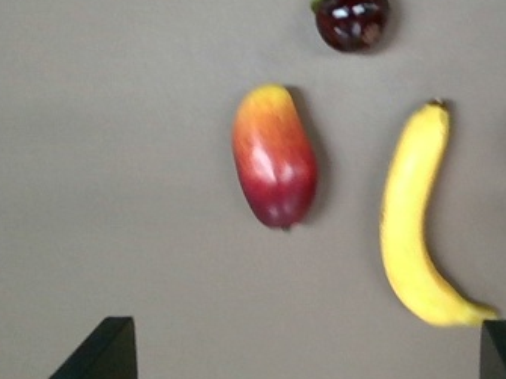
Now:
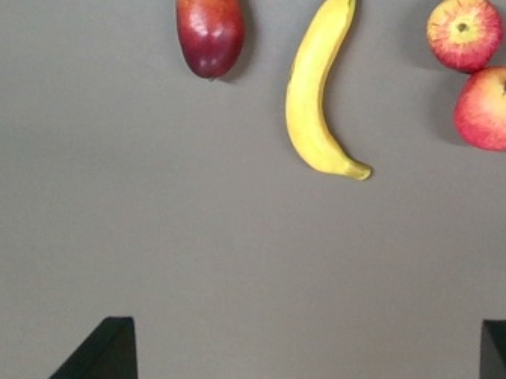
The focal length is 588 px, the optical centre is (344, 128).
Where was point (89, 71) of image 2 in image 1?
[143, 231]
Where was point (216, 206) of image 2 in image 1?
[312, 374]
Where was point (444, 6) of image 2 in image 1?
out of view
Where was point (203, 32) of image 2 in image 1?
[270, 178]
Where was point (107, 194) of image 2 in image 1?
[182, 370]
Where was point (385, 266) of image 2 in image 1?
out of view
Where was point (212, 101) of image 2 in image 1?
[289, 251]
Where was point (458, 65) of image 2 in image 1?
out of view
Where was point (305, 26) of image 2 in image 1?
[389, 148]
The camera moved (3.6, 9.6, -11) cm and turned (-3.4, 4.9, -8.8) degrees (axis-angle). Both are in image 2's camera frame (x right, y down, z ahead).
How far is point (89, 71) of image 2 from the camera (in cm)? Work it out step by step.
Match in image 1: (143, 231)
Lens distortion: small
Corrected for the turn = (143, 231) rotated by (3.4, -4.9, 8.8) degrees = (76, 162)
Disparity in y = 162 - 71 = 91 px
Pixels from centre = 162 - 128 = 34 px
Depth = (focal length × move down - pixels from centre × move ahead) / disparity = (588 × 9.6 - 34 × (-11)) / 91 = (5644.8 - (-374)) / 91 = 6018.8 / 91 = 66.1 cm
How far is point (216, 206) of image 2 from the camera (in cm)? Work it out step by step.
Match in image 1: (312, 374)
Lens distortion: small
Corrected for the turn = (312, 374) rotated by (3.4, -4.9, 8.8) degrees = (228, 325)
Disparity in y = 325 - 206 = 119 px
Pixels from centre = 325 - 128 = 197 px
Depth = (focal length × move down - pixels from centre × move ahead) / disparity = (588 × 9.6 - 197 × (-11)) / 119 = (5644.8 - (-2167)) / 119 = 7811.8 / 119 = 65.6 cm
